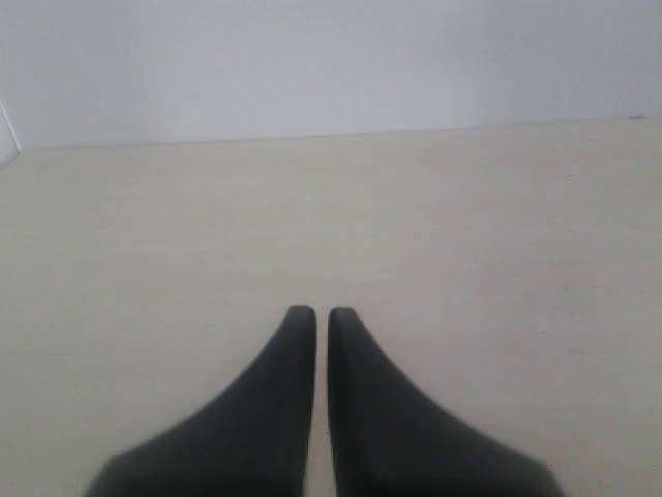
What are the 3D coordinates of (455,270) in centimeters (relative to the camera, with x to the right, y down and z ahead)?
(10.6, 3.8, 42.6)

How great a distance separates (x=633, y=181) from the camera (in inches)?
20.65

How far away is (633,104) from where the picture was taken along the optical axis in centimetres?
63.8

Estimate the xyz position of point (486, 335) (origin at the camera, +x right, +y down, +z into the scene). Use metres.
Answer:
(0.112, 0.078, 0.363)

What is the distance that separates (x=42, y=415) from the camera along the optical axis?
0.335 meters

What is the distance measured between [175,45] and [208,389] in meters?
0.418

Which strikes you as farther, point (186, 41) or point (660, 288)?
point (186, 41)

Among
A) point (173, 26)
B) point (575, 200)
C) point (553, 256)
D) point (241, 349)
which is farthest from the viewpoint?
point (173, 26)

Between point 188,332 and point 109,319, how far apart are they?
71 mm

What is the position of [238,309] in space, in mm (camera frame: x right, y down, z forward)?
(-72, 66, 406)

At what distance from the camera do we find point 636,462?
27.9cm

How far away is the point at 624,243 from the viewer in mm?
440

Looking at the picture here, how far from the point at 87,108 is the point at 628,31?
0.652 meters

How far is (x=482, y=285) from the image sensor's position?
1.341 ft

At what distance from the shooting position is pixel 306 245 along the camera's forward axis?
471mm

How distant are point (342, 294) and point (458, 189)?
0.200 meters

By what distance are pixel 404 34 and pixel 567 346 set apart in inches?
15.39

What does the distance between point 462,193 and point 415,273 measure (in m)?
0.145

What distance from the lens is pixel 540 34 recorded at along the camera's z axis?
58.8 centimetres

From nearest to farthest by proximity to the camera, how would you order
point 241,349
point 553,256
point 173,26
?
point 241,349 < point 553,256 < point 173,26

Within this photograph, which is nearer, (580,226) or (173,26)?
(580,226)

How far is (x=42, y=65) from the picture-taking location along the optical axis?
0.614 metres
